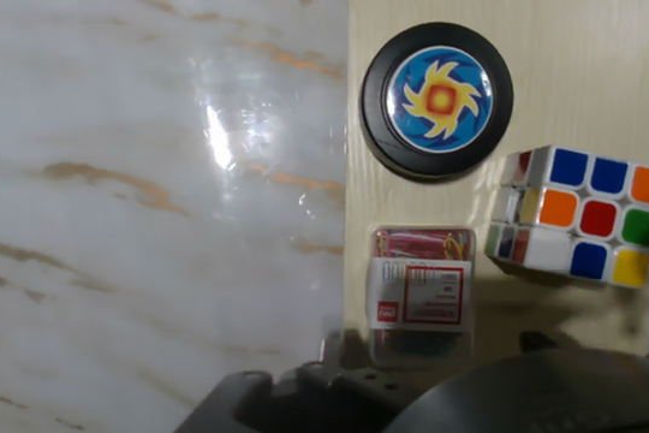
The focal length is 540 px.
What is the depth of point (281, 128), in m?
0.415
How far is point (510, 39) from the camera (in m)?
0.288
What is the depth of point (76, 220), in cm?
40.9
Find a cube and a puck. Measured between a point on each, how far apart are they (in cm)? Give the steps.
Cube: pixel (551, 205), depth ≈ 23.7 cm
Puck: pixel (436, 94), depth ≈ 25.6 cm
Difference across the image ≈ 7.0 cm
Depth difference = 25.6 - 23.7 = 1.9 cm
Total distance = √(difference across the image² + depth difference²) = √(7.0² + 1.9²) = 7.3 cm
